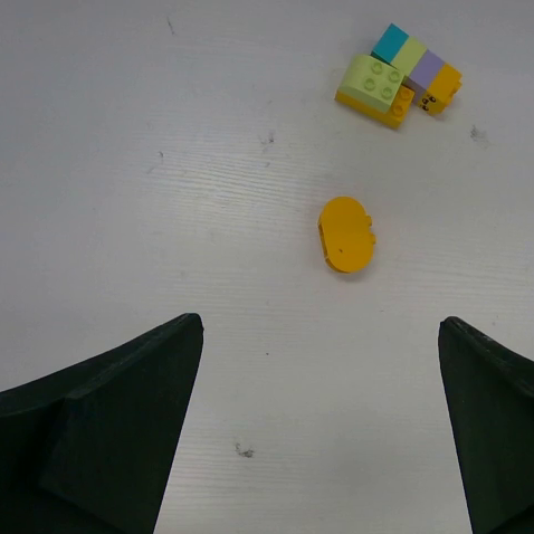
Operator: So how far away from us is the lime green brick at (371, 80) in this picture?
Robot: 35.9 centimeters
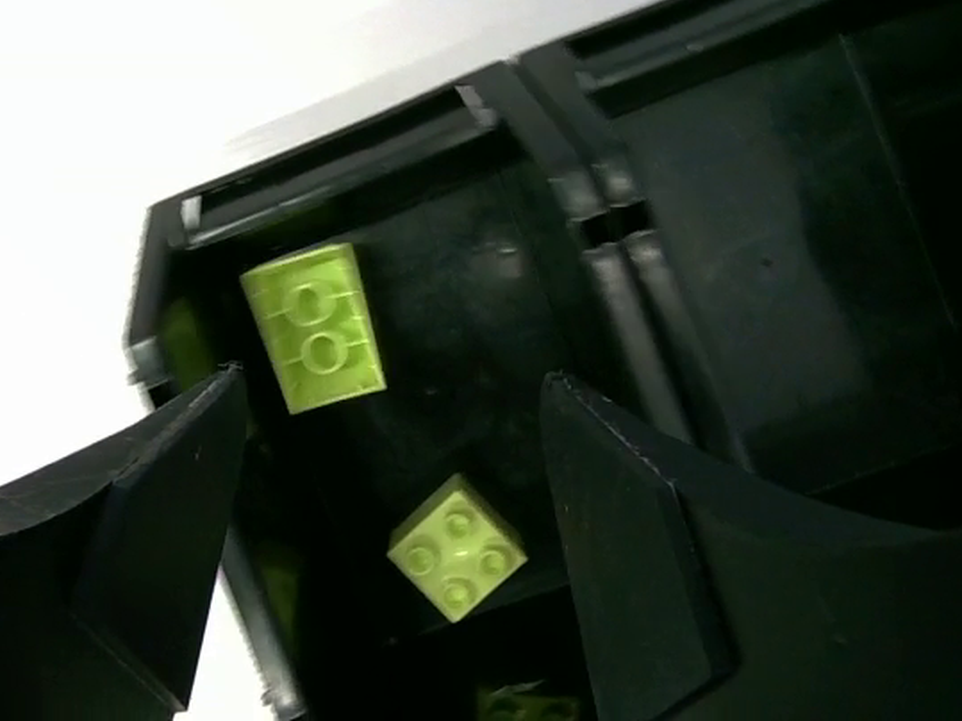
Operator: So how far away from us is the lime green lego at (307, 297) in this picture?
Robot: 22.1 centimeters
